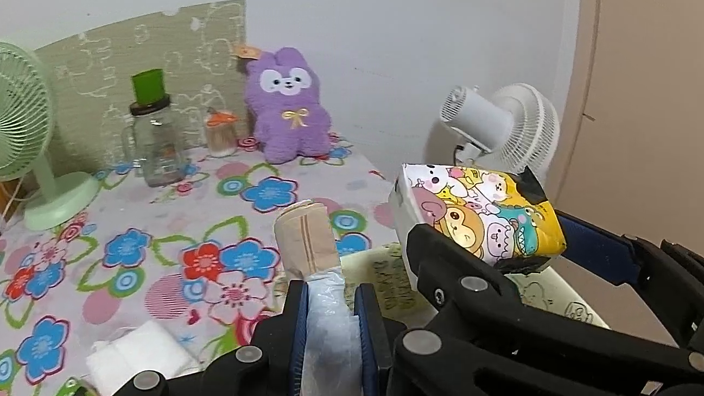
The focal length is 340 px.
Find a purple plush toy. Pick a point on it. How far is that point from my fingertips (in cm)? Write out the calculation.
Where the fingertips would meet: at (326, 291), depth ≈ 13.1 cm
Purple plush toy: at (292, 124), depth ≈ 54.0 cm
Forward = object depth − fingertip depth = 54.0 − 13.1 = 40.9 cm
Right of the fingertips ≈ -5.8 cm
Down from the fingertips ≈ -16.6 cm
Distance = √(forward² + right² + down²) = √(40.9² + (-5.8)² + (-16.6)²) = 44.5 cm
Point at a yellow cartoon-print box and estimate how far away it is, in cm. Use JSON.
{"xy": [500, 218], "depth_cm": 12.1}
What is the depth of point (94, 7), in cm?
41.5
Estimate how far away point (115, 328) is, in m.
0.28
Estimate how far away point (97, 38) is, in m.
0.45
